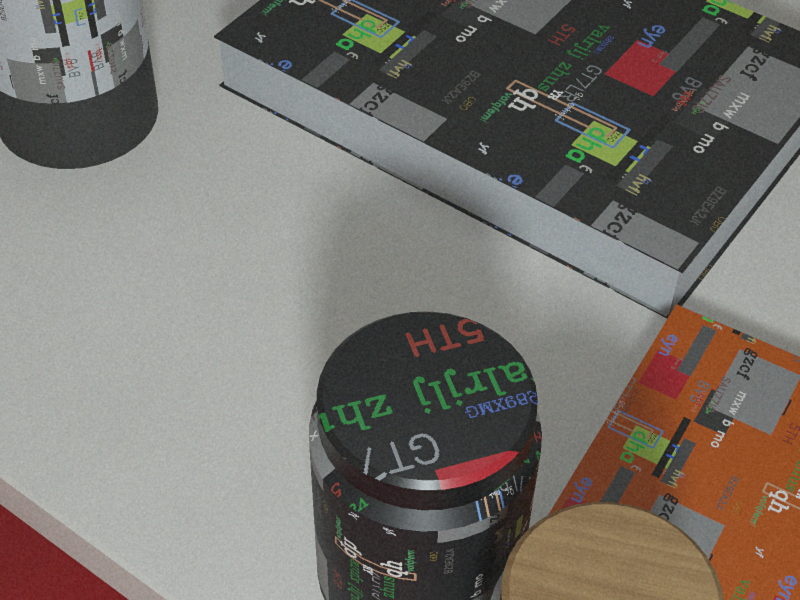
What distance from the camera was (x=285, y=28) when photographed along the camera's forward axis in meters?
0.664

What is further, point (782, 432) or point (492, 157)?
point (492, 157)

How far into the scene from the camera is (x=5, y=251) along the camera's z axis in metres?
0.611

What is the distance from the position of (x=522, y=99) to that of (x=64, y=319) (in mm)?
223

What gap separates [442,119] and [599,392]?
14.5 centimetres

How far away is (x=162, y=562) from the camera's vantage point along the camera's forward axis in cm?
51.3

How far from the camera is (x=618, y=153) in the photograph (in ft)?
2.006

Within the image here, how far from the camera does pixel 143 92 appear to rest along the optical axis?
25.29 inches

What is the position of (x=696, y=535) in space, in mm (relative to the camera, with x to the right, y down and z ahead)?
(107, 85, 506)

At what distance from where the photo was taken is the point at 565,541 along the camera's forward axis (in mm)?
389

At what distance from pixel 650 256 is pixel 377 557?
0.655 feet

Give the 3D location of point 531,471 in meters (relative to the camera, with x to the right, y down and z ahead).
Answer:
(0.041, 0.053, 0.434)

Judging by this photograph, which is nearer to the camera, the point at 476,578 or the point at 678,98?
the point at 476,578

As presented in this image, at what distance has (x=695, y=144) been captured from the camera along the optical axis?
2.021 ft

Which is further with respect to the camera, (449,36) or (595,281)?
(449,36)

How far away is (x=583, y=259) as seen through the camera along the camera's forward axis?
23.72 inches

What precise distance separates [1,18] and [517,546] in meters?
0.332
